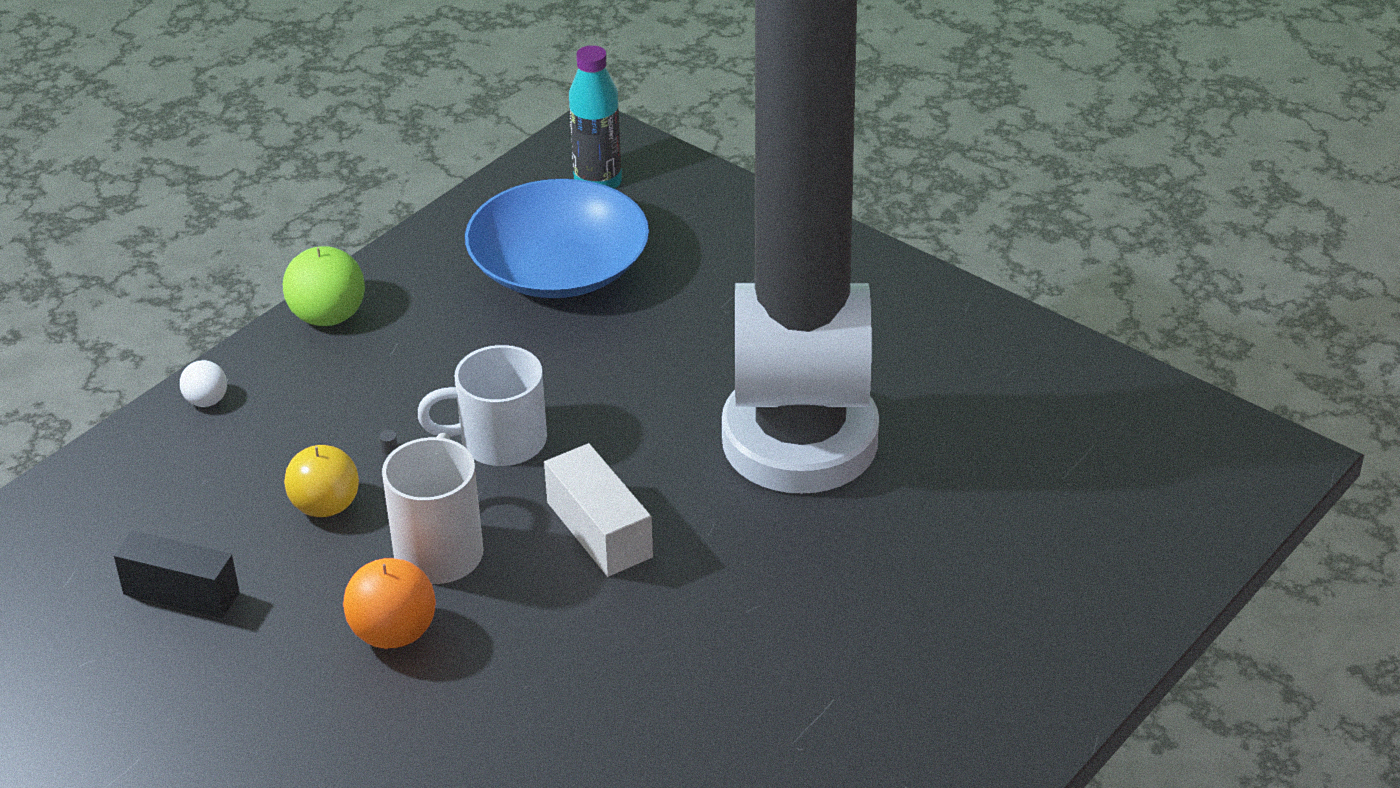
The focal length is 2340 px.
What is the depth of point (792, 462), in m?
2.05
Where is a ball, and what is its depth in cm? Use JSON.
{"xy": [203, 383], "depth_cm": 214.4}
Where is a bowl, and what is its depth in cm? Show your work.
Pixel: (556, 237)
Edges: (465, 238), (646, 238)
Apparent size = 646 − 465 = 181 px
Actual size ≈ 17.9 cm
Distance from the camera = focal length × actual size / apparent size = 2340 × 17.9 / 181 = 231.4 cm
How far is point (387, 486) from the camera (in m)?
1.94
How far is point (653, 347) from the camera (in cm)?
222.9
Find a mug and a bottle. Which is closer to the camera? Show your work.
Mug: at (439, 520), depth ≈ 194.7 cm
Bottle: at (595, 120), depth ≈ 235.9 cm
Comparison: 194.7 < 235.9
Closer: mug
